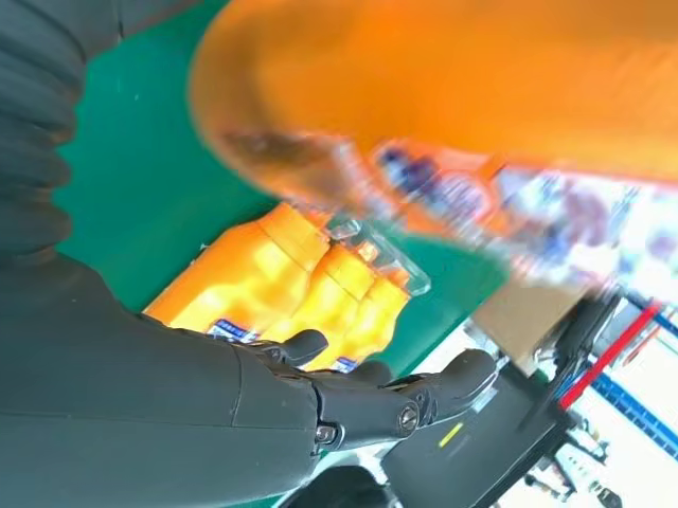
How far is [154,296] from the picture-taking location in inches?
14.03

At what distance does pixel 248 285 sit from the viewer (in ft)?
1.074

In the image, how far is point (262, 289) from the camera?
33.0 centimetres

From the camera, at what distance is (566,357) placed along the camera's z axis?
697 millimetres

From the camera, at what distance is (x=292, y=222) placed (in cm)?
34.3

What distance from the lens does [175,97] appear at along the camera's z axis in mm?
276

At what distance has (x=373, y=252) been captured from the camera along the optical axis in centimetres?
40.4

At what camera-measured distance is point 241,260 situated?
1.080 ft
